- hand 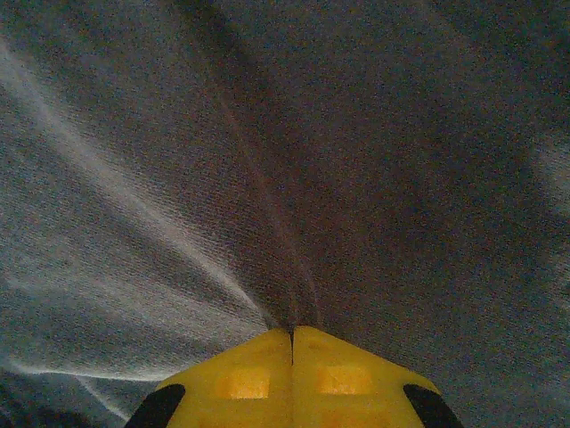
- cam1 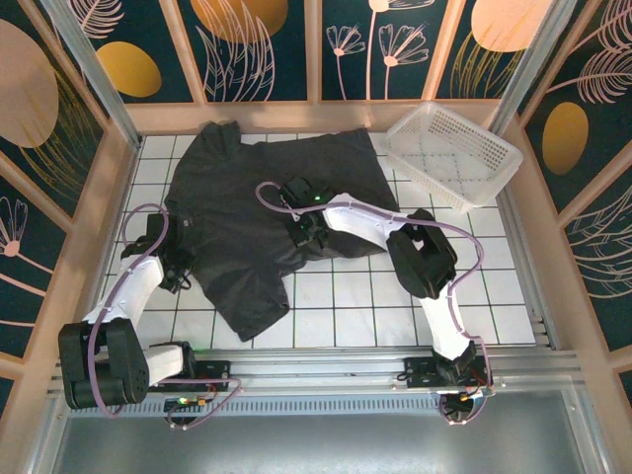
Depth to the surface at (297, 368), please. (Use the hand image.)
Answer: 2.7 inches
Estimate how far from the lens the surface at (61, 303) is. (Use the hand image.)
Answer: 4.7 inches
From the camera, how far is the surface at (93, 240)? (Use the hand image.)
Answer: 4.5 inches
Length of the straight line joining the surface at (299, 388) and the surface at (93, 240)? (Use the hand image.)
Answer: 3.4 inches
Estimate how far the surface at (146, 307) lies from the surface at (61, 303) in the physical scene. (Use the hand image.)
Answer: 1.2 inches
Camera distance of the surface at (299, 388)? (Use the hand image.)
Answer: 2.4 inches
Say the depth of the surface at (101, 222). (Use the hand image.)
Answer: 4.5 inches
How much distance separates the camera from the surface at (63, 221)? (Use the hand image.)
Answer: 4.5 inches
